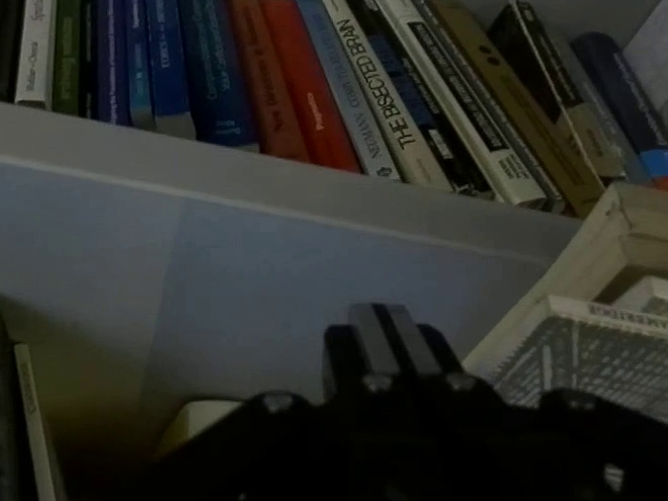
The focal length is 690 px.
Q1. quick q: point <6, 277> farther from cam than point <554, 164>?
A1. Nope.

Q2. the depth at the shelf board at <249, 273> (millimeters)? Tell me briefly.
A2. Roughly 242 mm.

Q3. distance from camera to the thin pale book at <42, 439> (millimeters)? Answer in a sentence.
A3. The camera is 255 mm from the thin pale book at <42, 439>.

